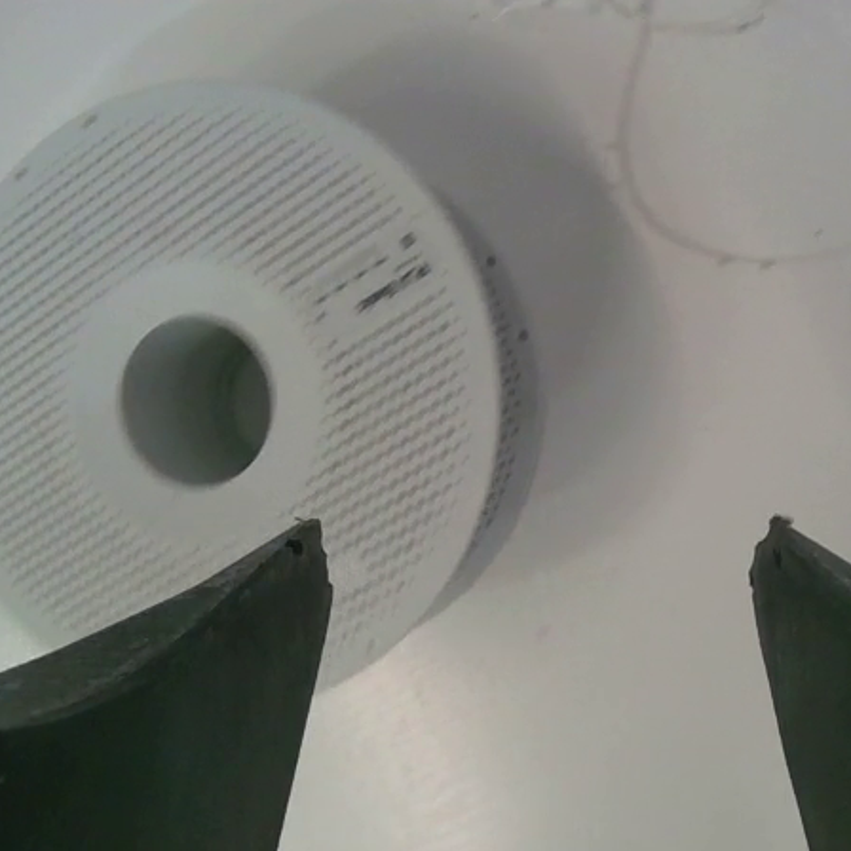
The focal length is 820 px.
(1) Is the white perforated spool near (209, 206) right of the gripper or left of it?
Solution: The white perforated spool near (209, 206)? left.
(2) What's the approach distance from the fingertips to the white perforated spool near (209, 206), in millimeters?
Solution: The white perforated spool near (209, 206): 133 millimeters.
